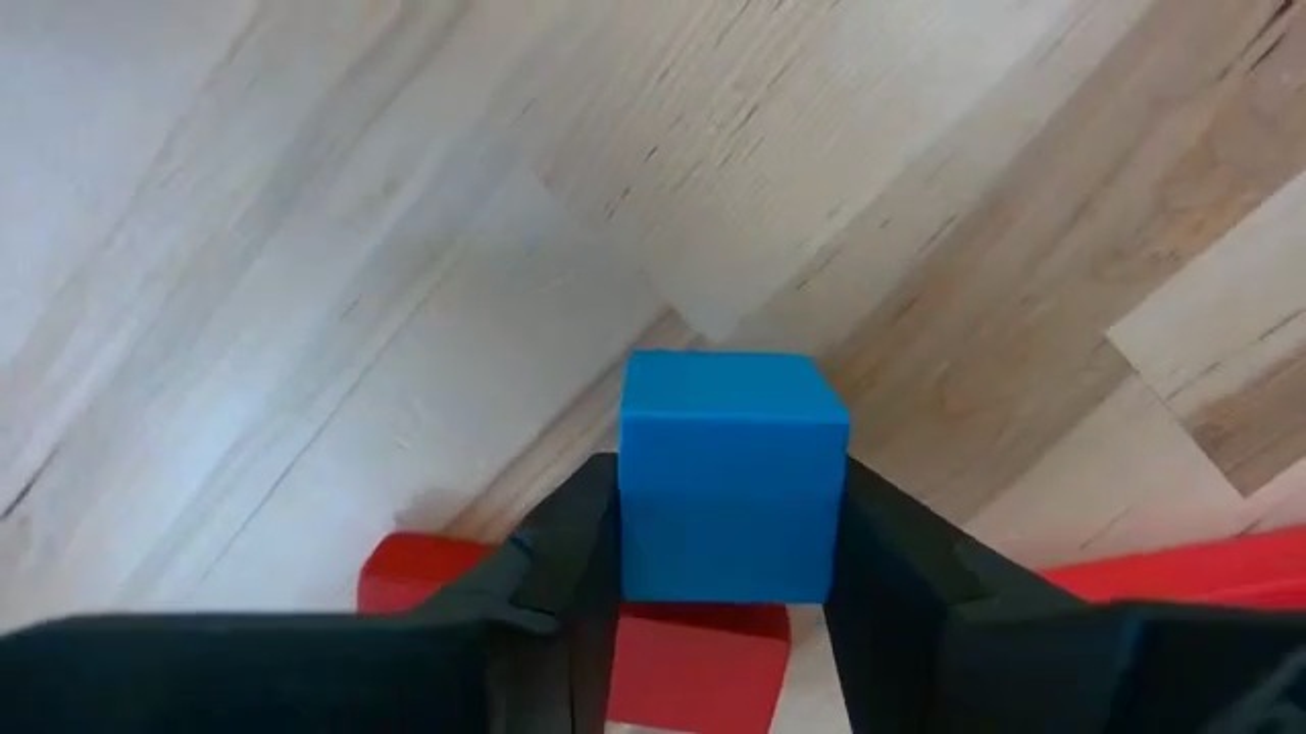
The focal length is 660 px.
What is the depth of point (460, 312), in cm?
10.7
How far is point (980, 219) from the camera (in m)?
0.10
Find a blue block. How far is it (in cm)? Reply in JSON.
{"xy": [731, 455], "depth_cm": 8.9}
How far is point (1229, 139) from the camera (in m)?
0.10
